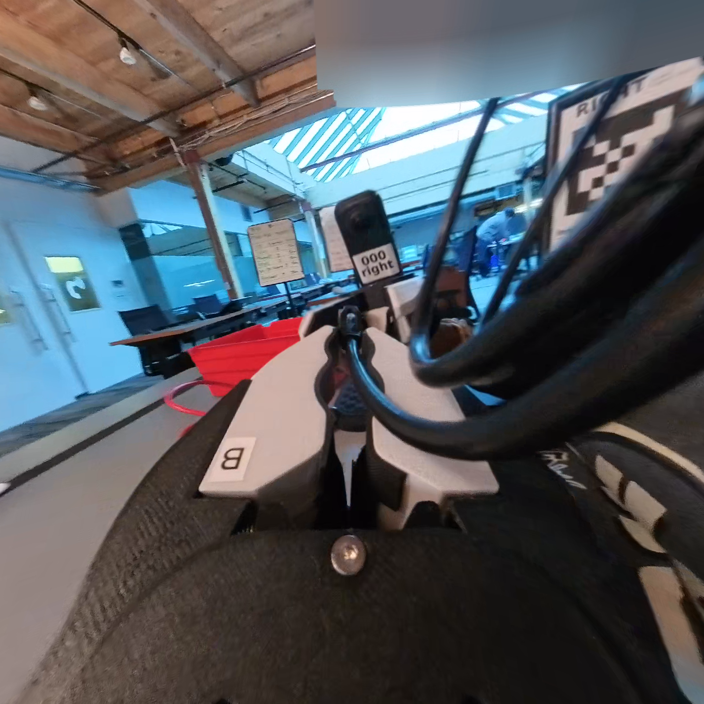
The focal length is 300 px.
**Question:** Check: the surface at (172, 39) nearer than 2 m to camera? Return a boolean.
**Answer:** False

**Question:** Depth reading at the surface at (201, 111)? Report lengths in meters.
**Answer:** 4.04 m

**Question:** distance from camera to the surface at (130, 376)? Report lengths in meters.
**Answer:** 4.88 m

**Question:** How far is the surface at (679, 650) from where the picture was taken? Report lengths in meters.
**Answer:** 0.12 m

